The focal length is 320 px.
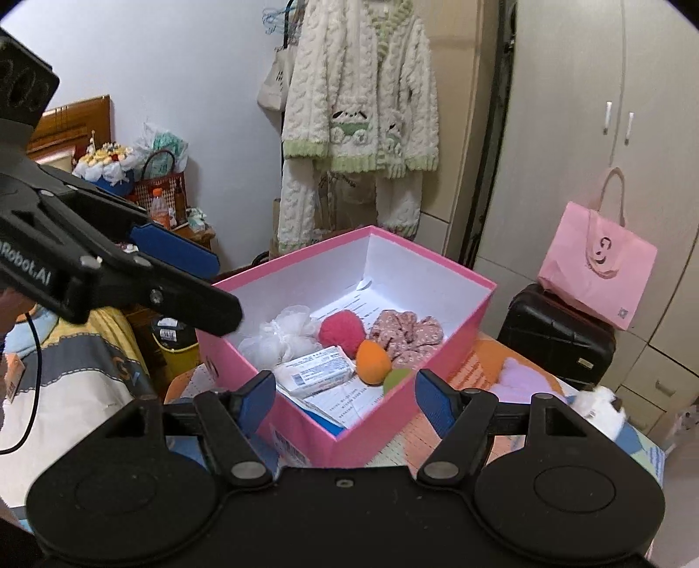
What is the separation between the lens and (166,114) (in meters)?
1.005

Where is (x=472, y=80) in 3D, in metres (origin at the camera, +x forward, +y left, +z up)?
(0.879, -0.450, 0.784)

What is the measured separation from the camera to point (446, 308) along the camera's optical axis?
425 mm

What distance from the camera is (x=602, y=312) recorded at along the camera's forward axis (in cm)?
67.2

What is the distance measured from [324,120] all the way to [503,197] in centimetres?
59.7

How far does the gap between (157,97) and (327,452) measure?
4.537ft

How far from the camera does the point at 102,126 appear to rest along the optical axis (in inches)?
32.66

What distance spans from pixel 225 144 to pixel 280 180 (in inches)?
13.74

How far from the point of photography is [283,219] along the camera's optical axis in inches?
39.88

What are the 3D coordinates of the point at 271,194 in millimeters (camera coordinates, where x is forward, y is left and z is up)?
(1525, 354, 542)

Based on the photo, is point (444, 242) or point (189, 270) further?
point (444, 242)

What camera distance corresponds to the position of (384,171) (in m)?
1.011

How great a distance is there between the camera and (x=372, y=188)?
52.51 inches

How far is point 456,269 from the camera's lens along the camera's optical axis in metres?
0.395

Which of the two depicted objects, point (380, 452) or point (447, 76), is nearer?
point (380, 452)

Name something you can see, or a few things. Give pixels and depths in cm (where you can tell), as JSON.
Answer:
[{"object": "labelled packet", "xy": [316, 368], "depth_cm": 34.8}, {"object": "white mesh puff", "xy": [279, 334]}]

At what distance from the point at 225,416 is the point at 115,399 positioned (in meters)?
0.737

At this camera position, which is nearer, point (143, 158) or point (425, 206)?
point (143, 158)
